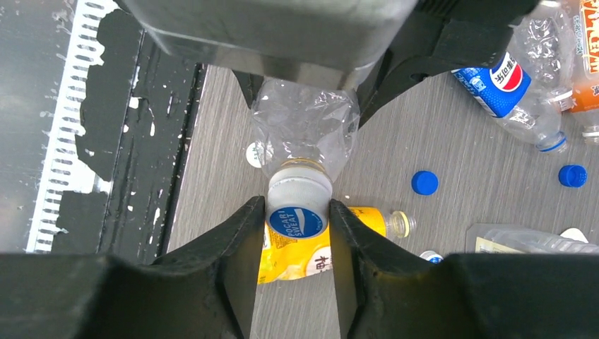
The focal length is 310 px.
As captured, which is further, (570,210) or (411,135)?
(570,210)

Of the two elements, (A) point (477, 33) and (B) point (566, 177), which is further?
(B) point (566, 177)

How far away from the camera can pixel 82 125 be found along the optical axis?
31.5cm

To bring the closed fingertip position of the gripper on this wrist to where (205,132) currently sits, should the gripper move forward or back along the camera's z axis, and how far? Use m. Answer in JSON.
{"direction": "forward", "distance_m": 0.190}

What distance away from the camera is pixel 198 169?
13.40 inches

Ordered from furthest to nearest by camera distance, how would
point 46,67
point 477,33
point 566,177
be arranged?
point 566,177 > point 46,67 > point 477,33

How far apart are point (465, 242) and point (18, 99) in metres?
0.535

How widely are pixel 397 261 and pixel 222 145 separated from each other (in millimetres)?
296

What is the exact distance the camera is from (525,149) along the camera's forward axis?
404 millimetres

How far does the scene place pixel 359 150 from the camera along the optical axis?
1.209 ft

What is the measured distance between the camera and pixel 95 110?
31.8 centimetres

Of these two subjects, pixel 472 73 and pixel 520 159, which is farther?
pixel 520 159

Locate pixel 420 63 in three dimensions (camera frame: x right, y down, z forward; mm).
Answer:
(46, -42, 118)

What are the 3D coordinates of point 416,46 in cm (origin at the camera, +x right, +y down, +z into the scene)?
(4.0, -4.3, 10.6)

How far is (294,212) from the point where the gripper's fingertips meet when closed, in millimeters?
16

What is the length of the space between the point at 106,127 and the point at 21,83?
8.9 cm

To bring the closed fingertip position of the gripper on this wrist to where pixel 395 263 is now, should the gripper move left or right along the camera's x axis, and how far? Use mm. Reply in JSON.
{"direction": "right", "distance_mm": 25}

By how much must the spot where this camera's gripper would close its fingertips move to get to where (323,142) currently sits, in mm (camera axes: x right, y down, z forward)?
(15, -31, 5)

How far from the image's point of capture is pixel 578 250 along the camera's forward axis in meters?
0.294

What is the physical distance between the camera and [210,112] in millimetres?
339

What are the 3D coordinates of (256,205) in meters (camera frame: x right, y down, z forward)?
(-0.019, 0.015, 0.134)

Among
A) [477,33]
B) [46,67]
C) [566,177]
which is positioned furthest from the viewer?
[566,177]

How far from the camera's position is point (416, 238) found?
38.5cm

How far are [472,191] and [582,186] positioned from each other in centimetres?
15.6

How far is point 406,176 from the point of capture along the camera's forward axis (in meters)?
0.379

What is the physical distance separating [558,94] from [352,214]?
0.391m

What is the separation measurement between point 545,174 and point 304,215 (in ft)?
1.415
